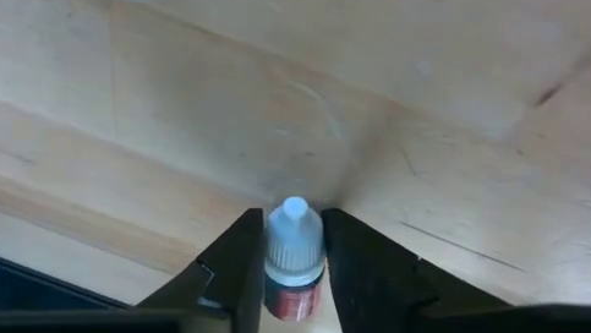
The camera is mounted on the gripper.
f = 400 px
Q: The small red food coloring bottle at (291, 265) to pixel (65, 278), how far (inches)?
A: Close to 6.1 inches.
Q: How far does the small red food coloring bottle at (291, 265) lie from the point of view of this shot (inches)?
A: I'd say 3.8 inches.
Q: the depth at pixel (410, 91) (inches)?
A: About 2.9 inches from the camera.
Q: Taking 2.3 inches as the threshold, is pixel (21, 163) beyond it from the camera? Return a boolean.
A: true
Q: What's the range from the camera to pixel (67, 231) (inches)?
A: Roughly 6.0 inches.
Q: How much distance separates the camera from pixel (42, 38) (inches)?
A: That's 3.1 inches.
